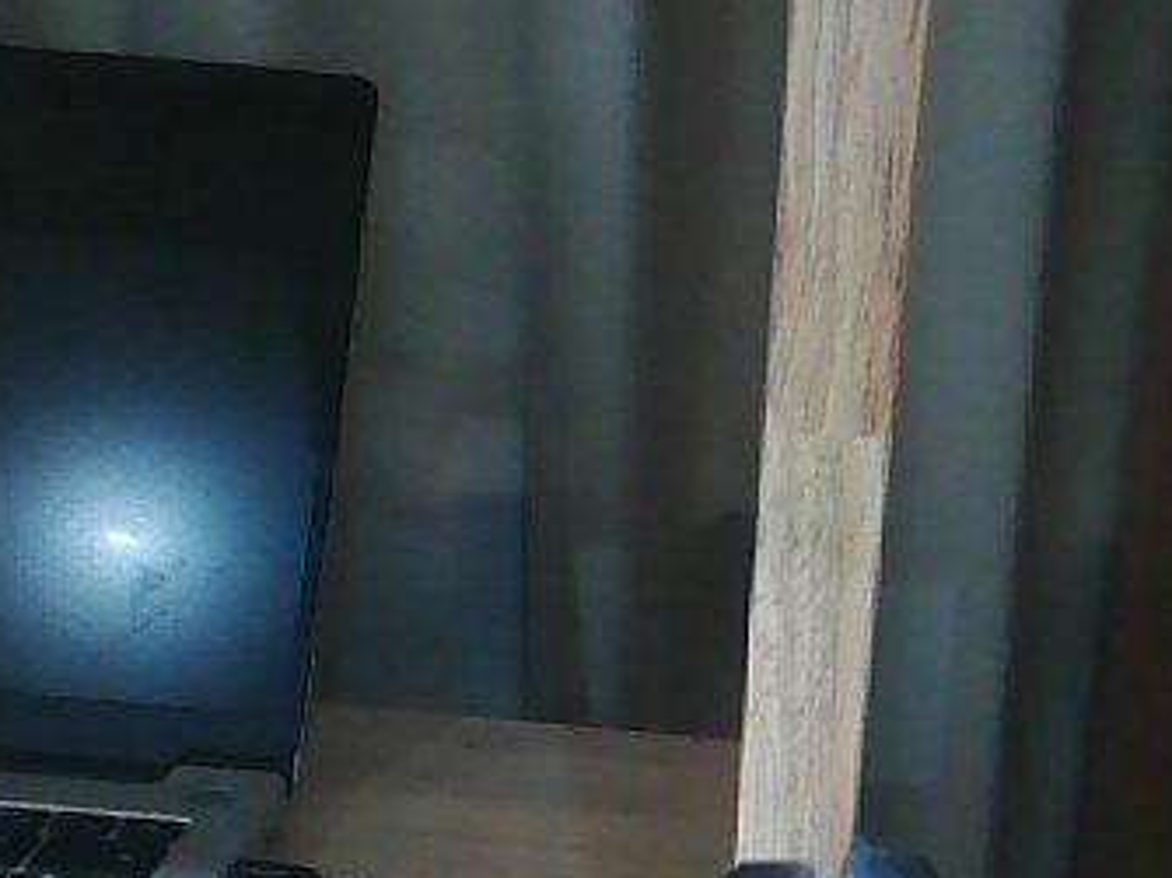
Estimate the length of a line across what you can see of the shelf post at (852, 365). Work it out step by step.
True size ≈ 1.7 cm
Edge pixels: (769, 358), (898, 369)
Size in the image = √((898 − 769)² + (369 − 358)²) = 129 px
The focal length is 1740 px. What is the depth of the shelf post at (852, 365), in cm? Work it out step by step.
Depth = focal length × true size / size in the image = 1740 × 1.7 / 129 = 22.9 cm
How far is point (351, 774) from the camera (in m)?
0.590
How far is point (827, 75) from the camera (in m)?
0.224
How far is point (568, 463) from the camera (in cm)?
67.8
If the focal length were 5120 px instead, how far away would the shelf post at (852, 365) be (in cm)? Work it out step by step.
Depth = focal length × true size / size in the image = 5120 × 1.7 / 129 = 67.5 cm
